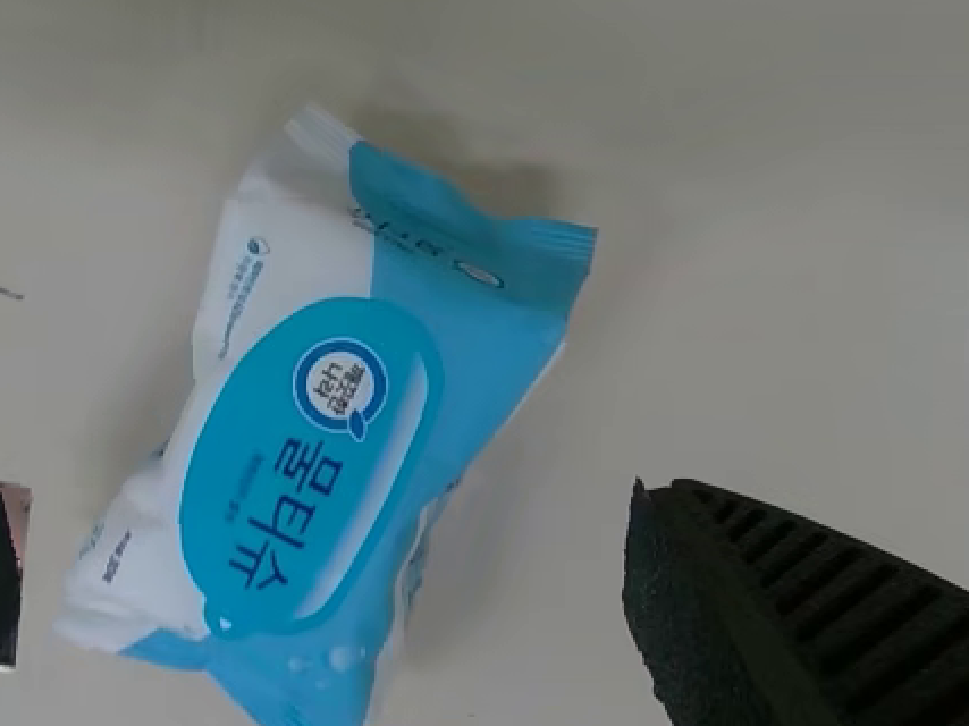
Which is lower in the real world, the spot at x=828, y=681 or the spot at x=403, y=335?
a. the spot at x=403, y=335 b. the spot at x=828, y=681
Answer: a
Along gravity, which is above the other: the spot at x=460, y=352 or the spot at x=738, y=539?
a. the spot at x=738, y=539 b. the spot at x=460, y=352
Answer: a
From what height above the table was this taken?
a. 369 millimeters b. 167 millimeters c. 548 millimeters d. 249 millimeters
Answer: d
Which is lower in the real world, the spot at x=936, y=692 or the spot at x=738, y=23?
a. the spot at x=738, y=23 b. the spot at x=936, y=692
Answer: a
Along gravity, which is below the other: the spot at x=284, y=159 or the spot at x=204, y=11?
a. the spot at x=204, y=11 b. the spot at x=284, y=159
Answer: a
